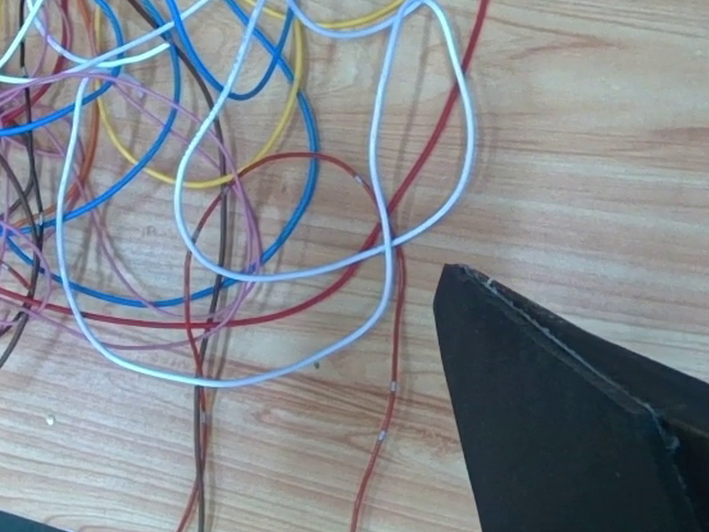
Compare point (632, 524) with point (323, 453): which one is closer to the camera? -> point (632, 524)
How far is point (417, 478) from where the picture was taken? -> 0.264 m
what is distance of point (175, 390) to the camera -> 0.267 m
